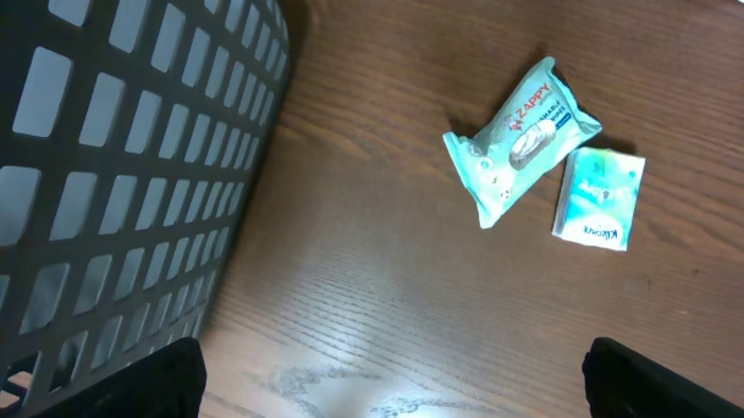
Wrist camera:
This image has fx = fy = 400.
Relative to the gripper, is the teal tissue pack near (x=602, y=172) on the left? No
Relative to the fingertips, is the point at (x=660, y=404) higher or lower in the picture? Lower
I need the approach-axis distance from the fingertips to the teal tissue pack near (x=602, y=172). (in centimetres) 21.8 centimetres
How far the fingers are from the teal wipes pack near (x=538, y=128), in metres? 0.252 metres
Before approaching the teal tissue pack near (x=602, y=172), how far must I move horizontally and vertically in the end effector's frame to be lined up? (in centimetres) Right by 16.3 centimetres, down by 2.8 centimetres
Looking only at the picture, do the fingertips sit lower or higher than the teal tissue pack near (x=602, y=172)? Lower
